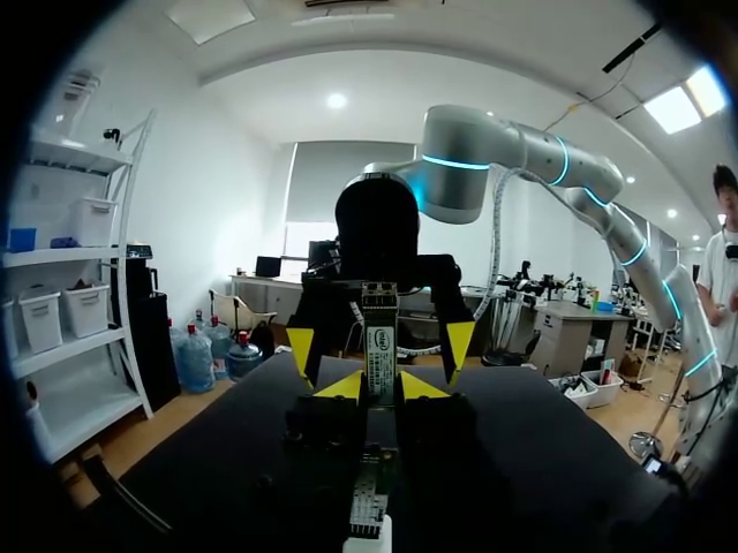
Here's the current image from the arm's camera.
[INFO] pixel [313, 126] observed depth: 2.38m
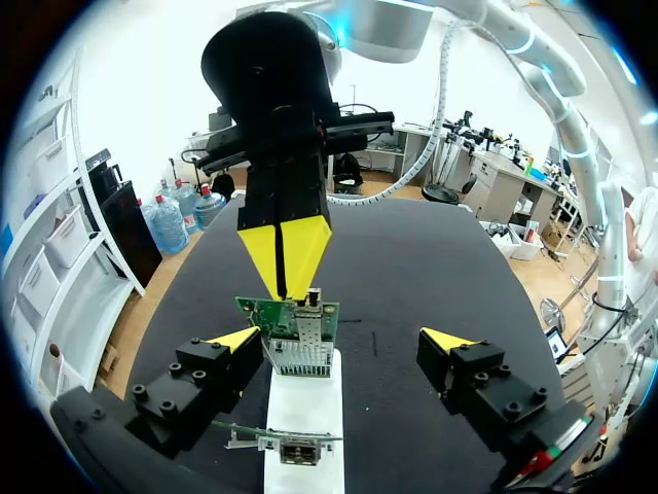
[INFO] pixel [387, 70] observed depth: 1.90m
